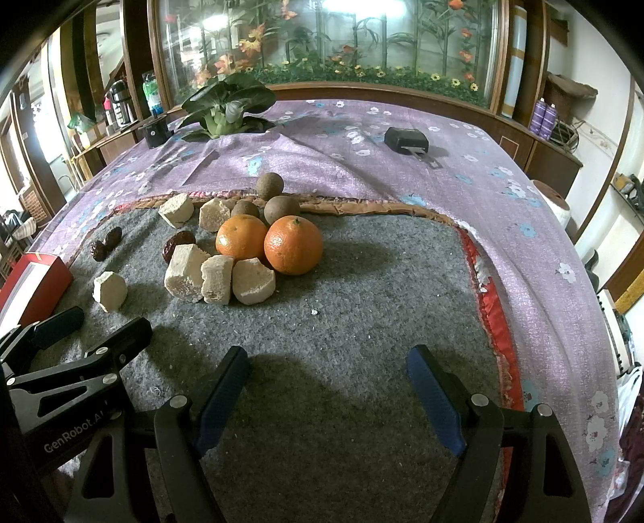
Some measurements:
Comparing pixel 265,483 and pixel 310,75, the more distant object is pixel 310,75.
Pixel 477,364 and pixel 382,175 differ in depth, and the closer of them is pixel 477,364.
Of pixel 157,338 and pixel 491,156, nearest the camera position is pixel 157,338.
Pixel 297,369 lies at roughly five inches from the camera.
